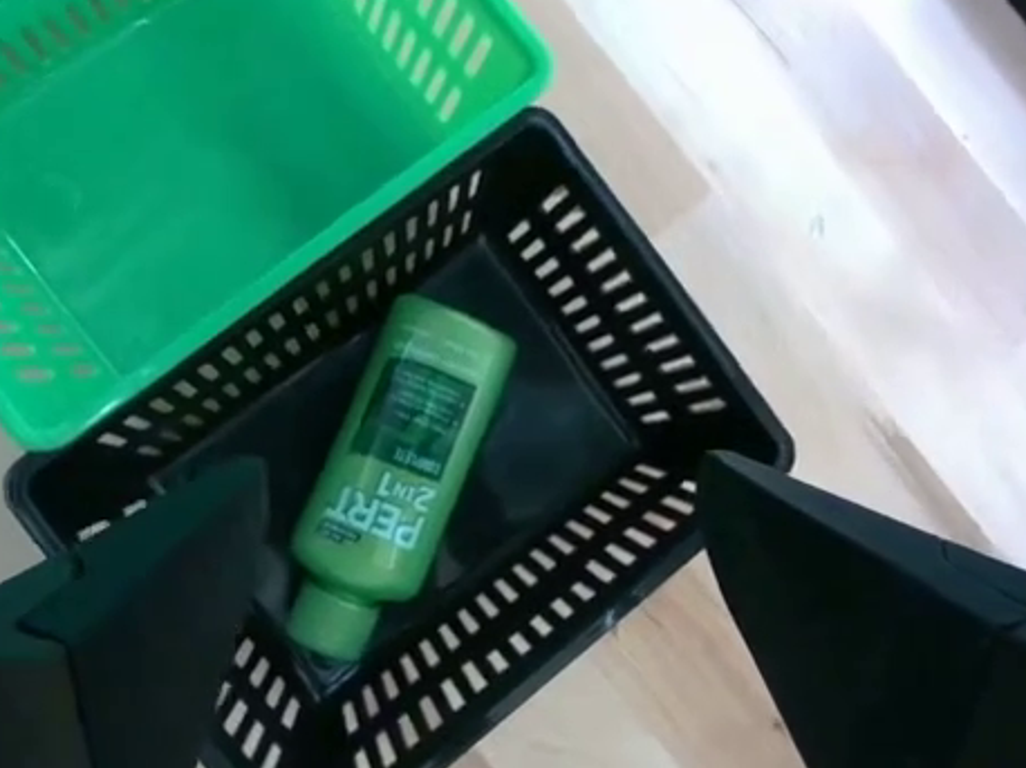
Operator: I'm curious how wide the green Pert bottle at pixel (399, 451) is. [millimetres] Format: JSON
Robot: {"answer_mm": 36}
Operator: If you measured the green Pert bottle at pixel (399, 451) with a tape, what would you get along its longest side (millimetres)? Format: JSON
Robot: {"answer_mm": 99}
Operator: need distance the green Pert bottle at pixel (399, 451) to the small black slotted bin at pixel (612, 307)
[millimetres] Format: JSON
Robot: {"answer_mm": 71}
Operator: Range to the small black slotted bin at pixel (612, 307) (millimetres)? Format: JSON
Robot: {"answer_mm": 203}
